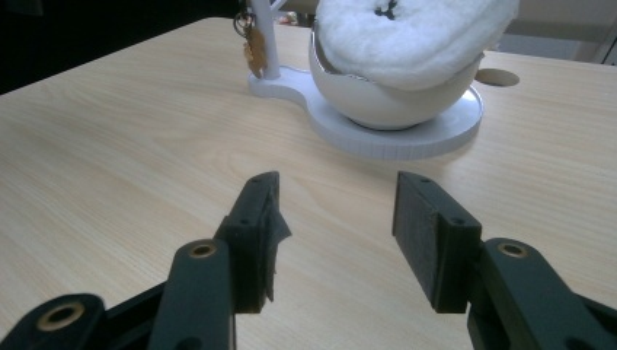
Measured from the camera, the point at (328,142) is 286 millimeters away.
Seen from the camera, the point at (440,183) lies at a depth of 237 millimeters.
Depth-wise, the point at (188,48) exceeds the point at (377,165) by 255 millimeters.
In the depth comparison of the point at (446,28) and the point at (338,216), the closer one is the point at (446,28).
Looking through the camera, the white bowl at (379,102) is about 227 millimeters away.
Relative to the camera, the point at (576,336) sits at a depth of 47 millimeters.
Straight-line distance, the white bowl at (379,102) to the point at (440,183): 76 millimeters.
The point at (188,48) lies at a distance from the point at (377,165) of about 409 millimeters.
